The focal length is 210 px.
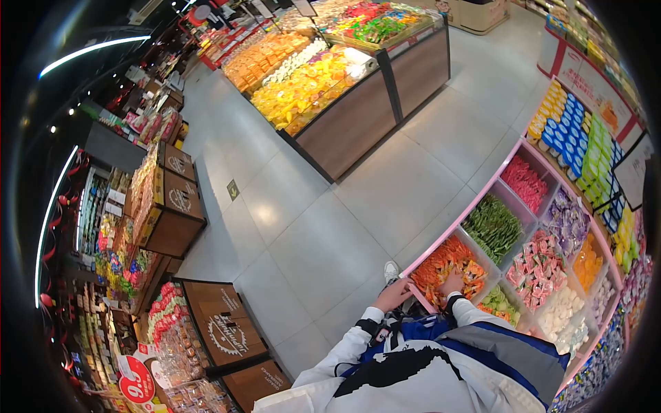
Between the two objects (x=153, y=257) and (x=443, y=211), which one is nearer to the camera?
(x=443, y=211)

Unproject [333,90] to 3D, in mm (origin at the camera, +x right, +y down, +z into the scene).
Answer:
(-26, -686, 1113)

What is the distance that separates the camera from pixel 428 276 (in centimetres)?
69.6

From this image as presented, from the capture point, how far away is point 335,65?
1.19 metres

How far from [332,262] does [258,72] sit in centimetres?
165.3

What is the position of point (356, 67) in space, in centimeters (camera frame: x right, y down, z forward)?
(11.1, -83.9, 106.1)

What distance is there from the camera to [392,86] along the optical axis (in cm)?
124.4

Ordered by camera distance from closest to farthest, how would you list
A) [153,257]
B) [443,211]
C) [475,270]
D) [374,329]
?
[374,329]
[475,270]
[443,211]
[153,257]

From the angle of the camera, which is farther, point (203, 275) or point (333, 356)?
point (203, 275)

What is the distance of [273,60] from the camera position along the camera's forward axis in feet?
4.53

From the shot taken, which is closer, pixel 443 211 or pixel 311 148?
pixel 311 148

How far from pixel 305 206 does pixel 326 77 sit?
1098 millimetres

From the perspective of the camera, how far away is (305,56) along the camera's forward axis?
1.33 metres

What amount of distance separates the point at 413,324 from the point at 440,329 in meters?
0.07

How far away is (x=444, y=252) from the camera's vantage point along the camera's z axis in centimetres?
68.5

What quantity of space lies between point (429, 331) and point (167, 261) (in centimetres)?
311.3

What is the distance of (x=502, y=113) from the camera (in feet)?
4.38

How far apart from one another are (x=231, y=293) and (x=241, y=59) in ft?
7.39

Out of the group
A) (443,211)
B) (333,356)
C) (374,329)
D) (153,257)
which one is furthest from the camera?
(153,257)

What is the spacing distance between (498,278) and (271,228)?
6.051 feet

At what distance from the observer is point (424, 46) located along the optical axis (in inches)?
43.85

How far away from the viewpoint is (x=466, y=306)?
436 mm

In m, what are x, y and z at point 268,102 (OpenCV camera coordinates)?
(-0.501, -0.755, 1.328)
